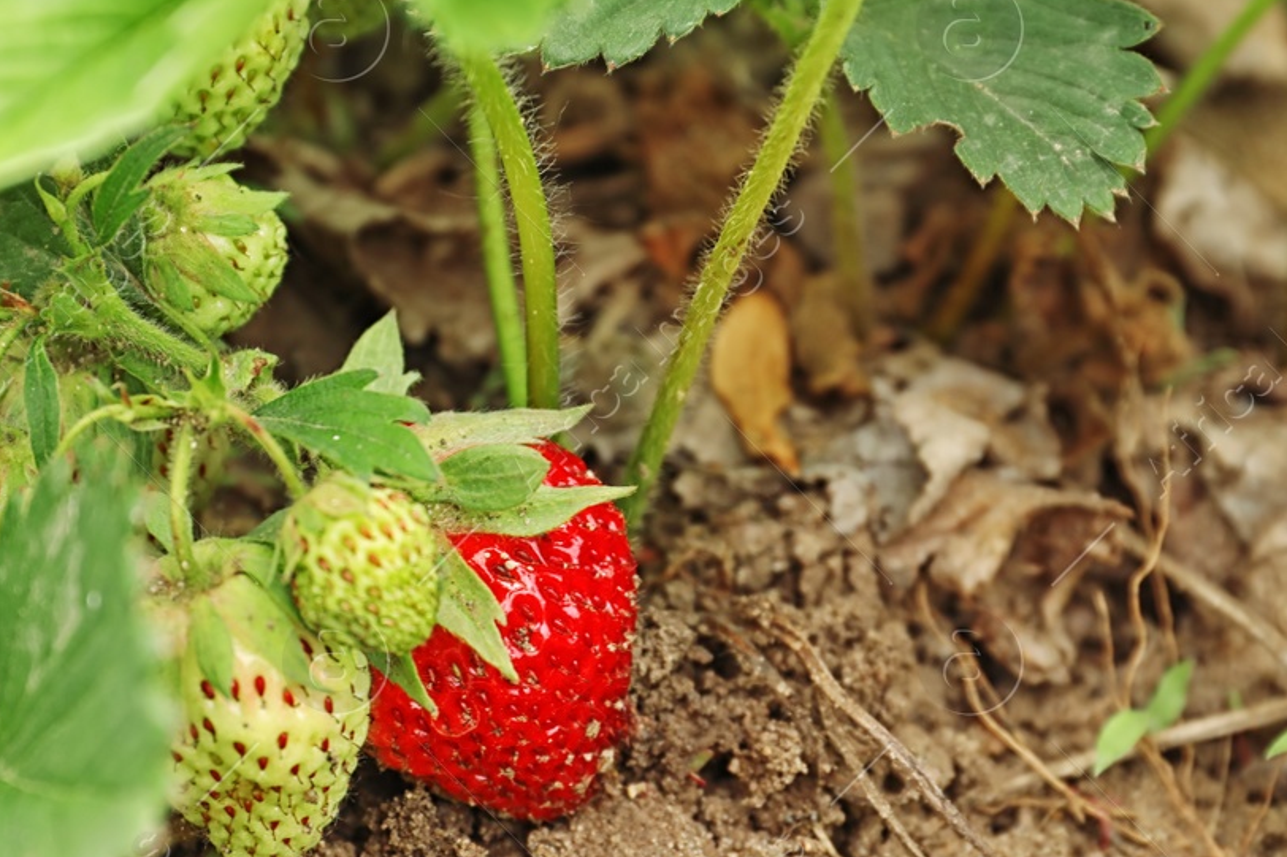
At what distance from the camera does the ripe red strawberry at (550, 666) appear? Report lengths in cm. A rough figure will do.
23 cm
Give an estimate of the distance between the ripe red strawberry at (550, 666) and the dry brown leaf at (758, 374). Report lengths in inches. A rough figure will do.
3 in
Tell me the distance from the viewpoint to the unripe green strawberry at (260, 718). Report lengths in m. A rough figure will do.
0.21 m
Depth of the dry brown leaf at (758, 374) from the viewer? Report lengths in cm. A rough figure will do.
30 cm
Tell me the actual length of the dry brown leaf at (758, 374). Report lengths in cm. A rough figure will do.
2 cm
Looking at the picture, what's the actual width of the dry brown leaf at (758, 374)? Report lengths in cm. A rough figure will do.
1 cm
